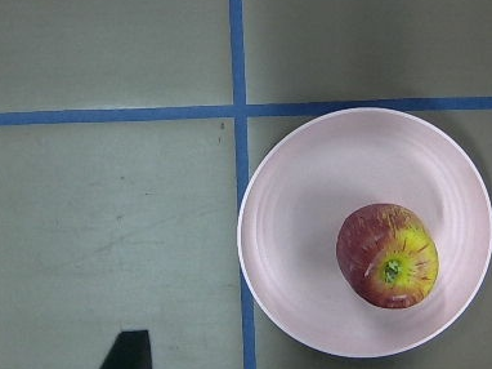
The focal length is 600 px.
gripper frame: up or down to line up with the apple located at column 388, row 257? down
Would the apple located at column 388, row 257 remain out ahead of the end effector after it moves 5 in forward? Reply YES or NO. YES
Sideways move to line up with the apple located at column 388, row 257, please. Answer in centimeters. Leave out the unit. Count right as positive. +6.0
